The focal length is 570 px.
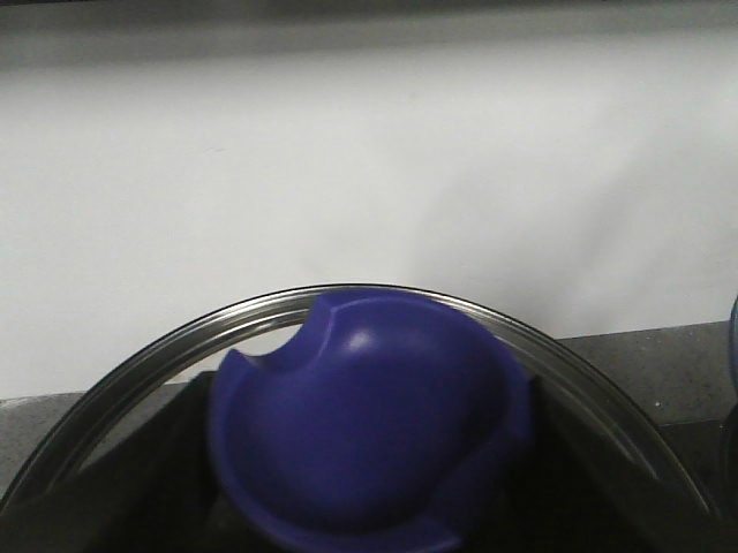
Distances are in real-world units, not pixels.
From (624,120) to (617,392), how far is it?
27.8cm

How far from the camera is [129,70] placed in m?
0.328

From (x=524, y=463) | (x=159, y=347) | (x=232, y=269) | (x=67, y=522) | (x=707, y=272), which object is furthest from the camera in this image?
(x=707, y=272)

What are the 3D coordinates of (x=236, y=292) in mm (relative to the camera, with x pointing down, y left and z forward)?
(29, 100, 430)

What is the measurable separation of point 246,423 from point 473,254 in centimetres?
35.1

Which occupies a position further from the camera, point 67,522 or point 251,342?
point 251,342

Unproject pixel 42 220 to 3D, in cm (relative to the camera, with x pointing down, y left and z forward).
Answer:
(-2.2, 21.4, 37.5)

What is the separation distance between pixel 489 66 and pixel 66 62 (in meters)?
0.246

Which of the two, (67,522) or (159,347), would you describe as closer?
(67,522)

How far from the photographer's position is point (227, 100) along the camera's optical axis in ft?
1.130

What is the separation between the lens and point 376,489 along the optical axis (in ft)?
0.331

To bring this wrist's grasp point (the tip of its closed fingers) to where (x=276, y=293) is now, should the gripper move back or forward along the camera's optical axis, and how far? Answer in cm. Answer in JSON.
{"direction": "forward", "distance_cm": 7.6}

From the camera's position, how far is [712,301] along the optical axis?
1.626 ft

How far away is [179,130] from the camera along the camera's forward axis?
0.351 m

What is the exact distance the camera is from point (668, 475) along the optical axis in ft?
0.463

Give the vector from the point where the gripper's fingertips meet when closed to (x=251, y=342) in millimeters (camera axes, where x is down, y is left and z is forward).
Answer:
(-4, 38, 68)

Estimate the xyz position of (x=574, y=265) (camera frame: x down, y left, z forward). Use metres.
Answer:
(0.010, -0.164, 0.455)

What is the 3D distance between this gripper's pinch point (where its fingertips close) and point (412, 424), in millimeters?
11

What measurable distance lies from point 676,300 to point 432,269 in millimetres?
220

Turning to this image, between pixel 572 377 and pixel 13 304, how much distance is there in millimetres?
399

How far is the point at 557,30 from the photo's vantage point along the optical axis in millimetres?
347

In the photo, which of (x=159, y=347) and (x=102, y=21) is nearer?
(x=159, y=347)

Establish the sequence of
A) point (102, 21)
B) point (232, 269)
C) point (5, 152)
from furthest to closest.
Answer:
point (232, 269)
point (5, 152)
point (102, 21)

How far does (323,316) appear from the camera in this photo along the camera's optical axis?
12.2 cm

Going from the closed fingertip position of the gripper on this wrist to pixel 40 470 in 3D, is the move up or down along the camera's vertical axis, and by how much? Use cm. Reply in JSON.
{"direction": "down", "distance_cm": 2.2}

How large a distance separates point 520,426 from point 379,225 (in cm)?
31.6

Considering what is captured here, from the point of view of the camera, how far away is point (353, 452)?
0.105 metres
